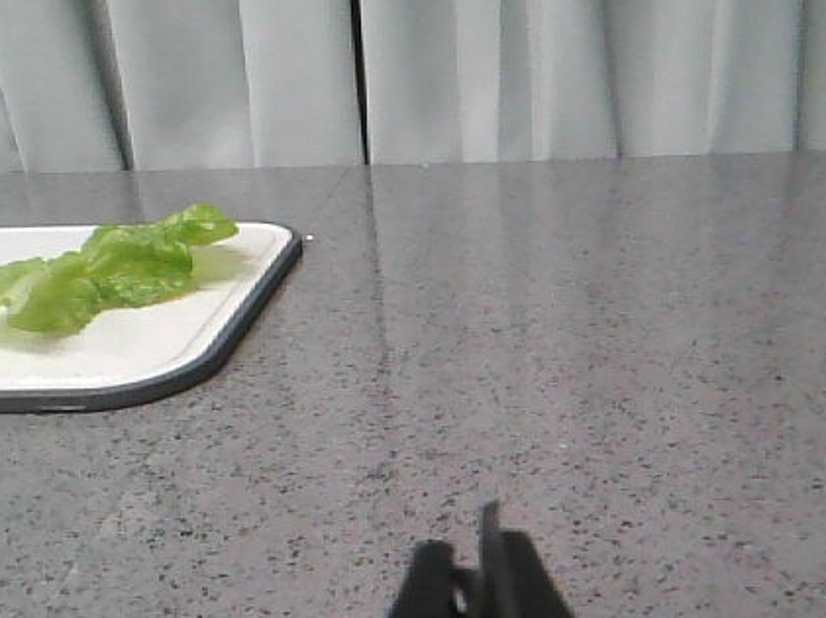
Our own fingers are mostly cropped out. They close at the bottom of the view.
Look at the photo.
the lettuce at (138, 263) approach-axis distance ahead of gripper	367 mm.
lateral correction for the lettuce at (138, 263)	Left.
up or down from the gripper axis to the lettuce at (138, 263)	Down.
